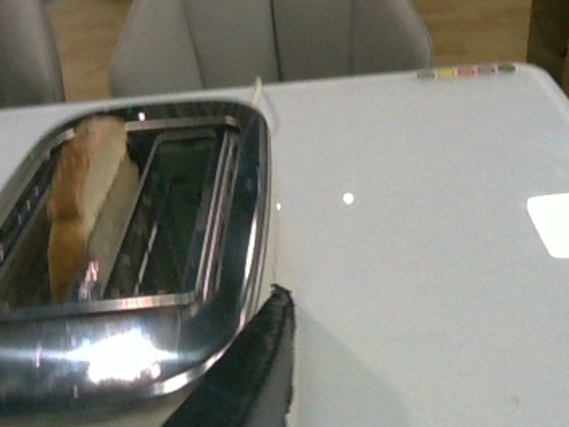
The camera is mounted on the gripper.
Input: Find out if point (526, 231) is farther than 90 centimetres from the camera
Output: no
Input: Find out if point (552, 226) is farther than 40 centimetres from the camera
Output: yes
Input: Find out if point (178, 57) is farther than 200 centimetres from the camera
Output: no
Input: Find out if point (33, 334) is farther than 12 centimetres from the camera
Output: yes
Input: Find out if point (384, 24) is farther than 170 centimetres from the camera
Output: no
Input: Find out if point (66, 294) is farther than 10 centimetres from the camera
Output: yes
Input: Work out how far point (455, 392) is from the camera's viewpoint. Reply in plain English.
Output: Roughly 46.1 centimetres from the viewpoint.
